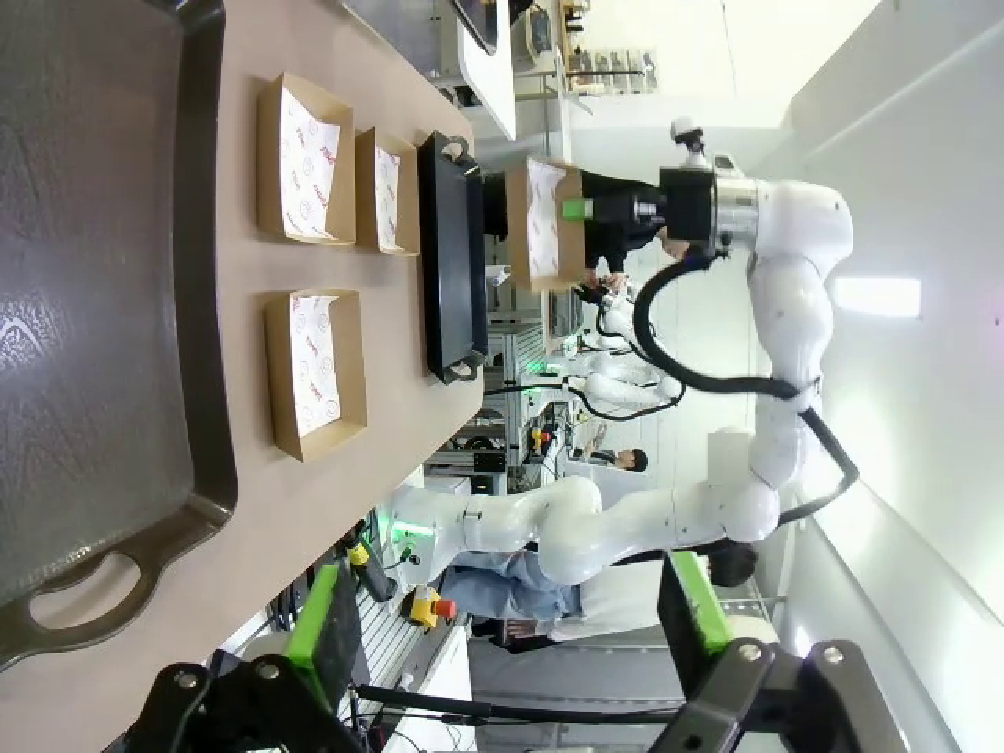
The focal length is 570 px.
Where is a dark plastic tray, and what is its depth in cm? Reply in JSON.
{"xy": [436, 187], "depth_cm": 85.5}
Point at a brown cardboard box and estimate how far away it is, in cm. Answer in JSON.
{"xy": [325, 109], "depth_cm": 49.7}
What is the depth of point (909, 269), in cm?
249.5
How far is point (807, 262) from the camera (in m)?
0.585
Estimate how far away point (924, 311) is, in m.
2.366
